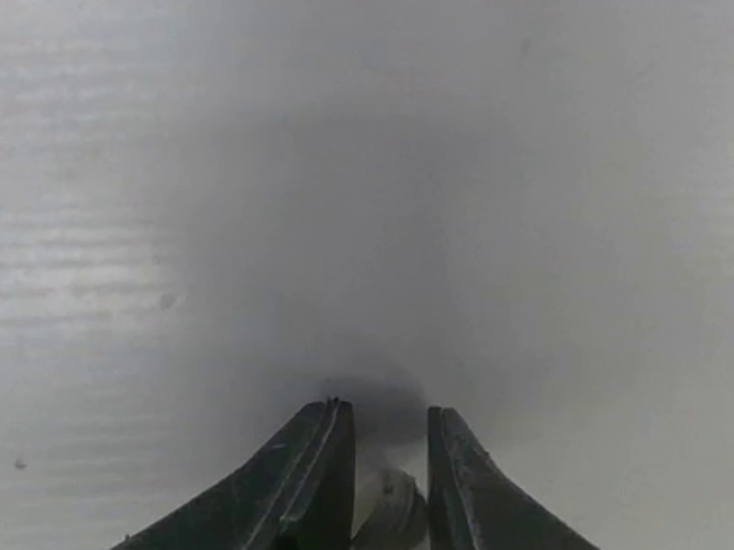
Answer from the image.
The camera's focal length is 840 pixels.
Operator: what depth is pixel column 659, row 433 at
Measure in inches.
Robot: 6.1 in
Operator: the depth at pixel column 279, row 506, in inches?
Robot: 3.7 in
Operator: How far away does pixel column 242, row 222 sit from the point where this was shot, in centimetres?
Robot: 13.1 cm
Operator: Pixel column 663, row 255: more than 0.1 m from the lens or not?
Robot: Yes
